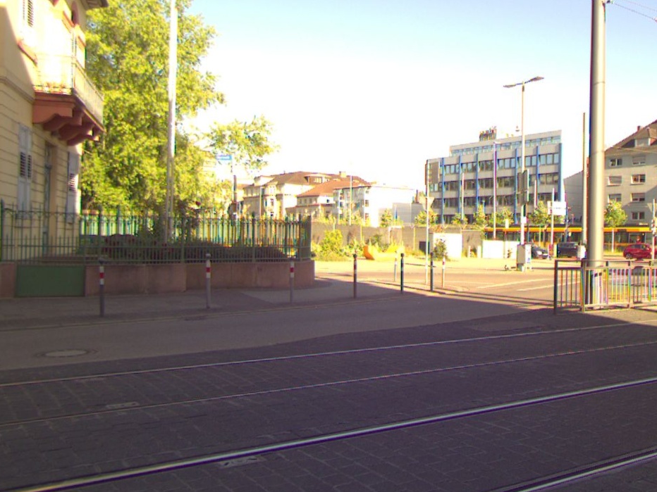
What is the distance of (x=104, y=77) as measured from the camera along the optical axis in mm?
54819

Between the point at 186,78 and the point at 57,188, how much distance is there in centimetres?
3338

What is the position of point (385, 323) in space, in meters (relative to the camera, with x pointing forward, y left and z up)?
(10.14, -0.85, -1.09)

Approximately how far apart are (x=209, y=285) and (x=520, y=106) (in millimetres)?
21294

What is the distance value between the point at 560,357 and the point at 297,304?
7202 millimetres

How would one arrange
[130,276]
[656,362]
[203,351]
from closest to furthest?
1. [656,362]
2. [203,351]
3. [130,276]

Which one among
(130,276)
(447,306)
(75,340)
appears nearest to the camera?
(75,340)

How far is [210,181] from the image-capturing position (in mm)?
60879

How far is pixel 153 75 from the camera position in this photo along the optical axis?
52.7 metres

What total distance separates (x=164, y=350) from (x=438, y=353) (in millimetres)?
3165

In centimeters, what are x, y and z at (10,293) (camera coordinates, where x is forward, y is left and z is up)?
(1459, 632, -92)

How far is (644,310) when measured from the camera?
12.3 meters

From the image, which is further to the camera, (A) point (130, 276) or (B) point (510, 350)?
(A) point (130, 276)

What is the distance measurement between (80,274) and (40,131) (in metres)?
4.86

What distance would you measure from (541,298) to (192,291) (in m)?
7.67

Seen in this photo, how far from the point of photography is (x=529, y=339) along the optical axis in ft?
29.9

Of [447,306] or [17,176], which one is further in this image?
[17,176]

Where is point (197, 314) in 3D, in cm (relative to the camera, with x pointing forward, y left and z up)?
(1211, 221, -113)

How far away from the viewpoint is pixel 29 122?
56.7 ft

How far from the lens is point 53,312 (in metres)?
12.2

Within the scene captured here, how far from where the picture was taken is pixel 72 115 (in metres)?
18.3

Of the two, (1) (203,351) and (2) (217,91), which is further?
(2) (217,91)

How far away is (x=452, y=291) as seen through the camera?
16765 mm
